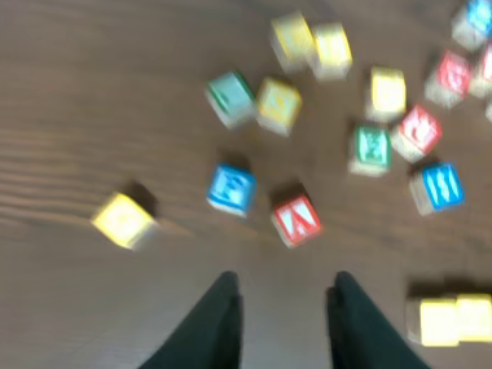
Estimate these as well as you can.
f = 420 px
To separate the yellow cube at <121, 219> from the yellow block at <475, 307> by inserting the gripper between them, on which side of the yellow cube at <121, 219> does it enter in the image, left or right?
right
If the yellow block at <475, 307> had been mistakenly moved to exactly where the yellow cube at <121, 219> is, which way would it need to go back in the image, right or left?
right
